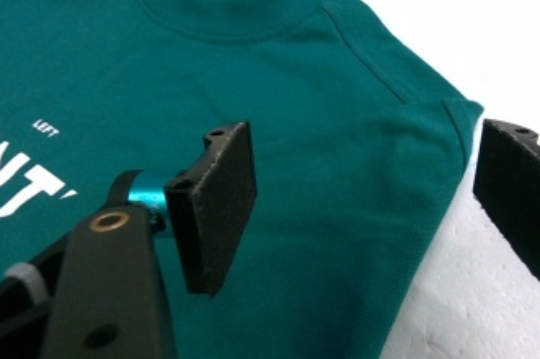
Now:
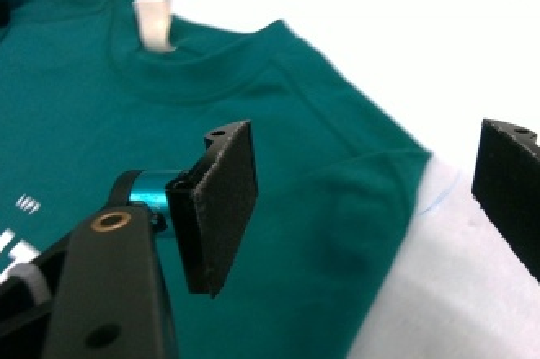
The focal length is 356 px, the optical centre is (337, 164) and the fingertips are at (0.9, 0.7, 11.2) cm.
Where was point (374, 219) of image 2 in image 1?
[433, 161]
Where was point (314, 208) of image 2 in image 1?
[367, 148]
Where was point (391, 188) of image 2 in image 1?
[447, 134]
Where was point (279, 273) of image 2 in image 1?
[331, 209]
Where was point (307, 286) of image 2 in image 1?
[363, 222]
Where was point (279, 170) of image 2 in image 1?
[327, 112]
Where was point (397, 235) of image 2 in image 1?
[455, 179]
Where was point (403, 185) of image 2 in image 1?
[460, 133]
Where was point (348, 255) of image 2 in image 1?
[406, 194]
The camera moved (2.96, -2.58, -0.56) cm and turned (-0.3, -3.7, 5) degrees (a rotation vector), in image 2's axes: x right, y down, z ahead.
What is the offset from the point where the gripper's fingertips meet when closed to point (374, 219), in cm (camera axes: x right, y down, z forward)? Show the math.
Match in image 1: (433, 161)
Lens distortion: small
With the camera's turn undone = (433, 161) rotated by (0.3, 3.7, -5) degrees = (457, 150)
Parallax in x = 457 - 374 = 83 px
Pixels from centre = 457 - 337 = 120 px
Depth = (focal length * move right - pixels from centre * move ahead) / parallax = (356 * 2.96 - 120 * (-0.56)) / 83 = (1053.76 - (-67.2)) / 83 = 1120.96 / 83 = 13.5 cm
Right of the camera = (x - centre x) * depth / focal length = (374 - 337) * 13.5 / 356 = 1.4 cm
Down from the camera = (y - centre y) * depth / focal length = (219 - 164) * 13.5 / 356 = 2.1 cm
From the fingertips = (right, down, depth) - fingertips = (1.4, 2.1, 13.5) - (0.9, 0.7, 11.2) = (0.5, 1.4, 2.3) cm
Would the fingertips close on that exact spot? no
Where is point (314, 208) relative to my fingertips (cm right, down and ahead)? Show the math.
Match in image 1: (367, 148)
Lens distortion: small
With the camera's turn undone = (367, 148) rotated by (0.3, 3.7, -5) degrees = (389, 142)
Parallax in x = 389 - 314 = 75 px
Pixels from centre = 389 - 337 = 52 px
Depth = (focal length * move right - pixels from centre * move ahead) / parallax = (356 * 2.96 - 52 * (-0.56)) / 75 = (1053.76 - (-29.12)) / 75 = 1082.88 / 75 = 14.4 cm
Right of the camera = (x - centre x) * depth / focal length = (314 - 337) * 14.4 / 356 = -0.9 cm
Down from the camera = (y - centre y) * depth / focal length = (208 - 164) * 14.4 / 356 = 1.8 cm
From the fingertips = (right, down, depth) - fingertips = (-0.9, 1.8, 14.4) - (0.9, 0.7, 11.2) = (-1.8, 1.1, 3.2) cm
Would the fingertips close on that exact spot? no
